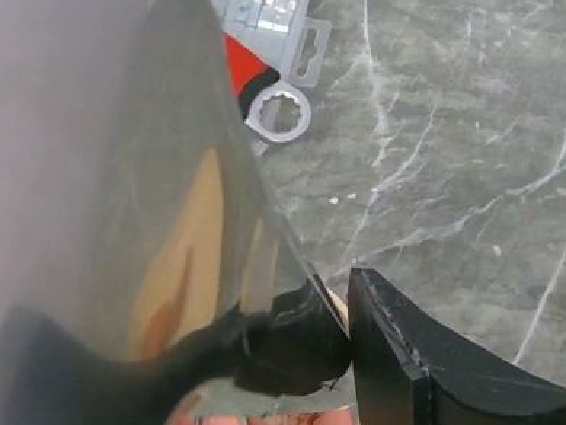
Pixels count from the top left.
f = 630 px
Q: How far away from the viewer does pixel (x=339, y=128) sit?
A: It's about 366 mm away.
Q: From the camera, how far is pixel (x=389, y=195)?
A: Approximately 355 mm.
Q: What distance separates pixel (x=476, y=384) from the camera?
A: Close to 77 mm.
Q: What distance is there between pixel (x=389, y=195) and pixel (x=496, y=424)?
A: About 312 mm.
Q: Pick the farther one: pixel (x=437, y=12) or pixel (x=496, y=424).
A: Pixel (x=437, y=12) is more distant.
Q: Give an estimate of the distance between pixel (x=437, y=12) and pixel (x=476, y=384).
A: Close to 354 mm.
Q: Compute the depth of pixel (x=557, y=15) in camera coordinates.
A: About 394 mm.
